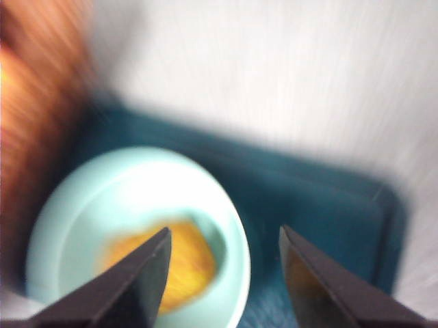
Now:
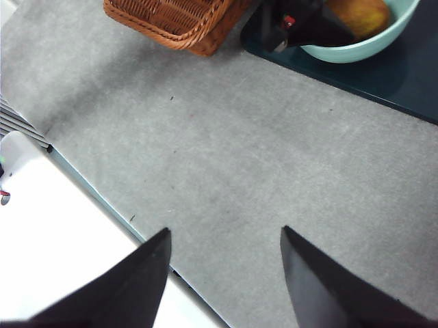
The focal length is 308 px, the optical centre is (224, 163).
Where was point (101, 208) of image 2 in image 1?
out of view
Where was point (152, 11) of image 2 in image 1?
out of view
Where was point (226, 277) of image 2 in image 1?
out of view
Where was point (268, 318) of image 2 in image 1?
out of view
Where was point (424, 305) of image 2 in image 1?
out of view
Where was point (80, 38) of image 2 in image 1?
out of view
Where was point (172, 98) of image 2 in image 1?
out of view
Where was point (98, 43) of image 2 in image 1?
out of view
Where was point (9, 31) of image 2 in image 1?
out of view
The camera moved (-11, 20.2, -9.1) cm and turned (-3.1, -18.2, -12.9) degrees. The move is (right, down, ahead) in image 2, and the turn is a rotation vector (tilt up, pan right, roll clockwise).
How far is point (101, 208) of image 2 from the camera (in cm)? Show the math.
Match in image 1: out of view, so can't triangulate
Estimated depth ≈ 38.2 cm
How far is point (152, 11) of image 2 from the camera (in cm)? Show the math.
Match in image 1: out of view, so can't triangulate
Estimated depth ≈ 45.3 cm
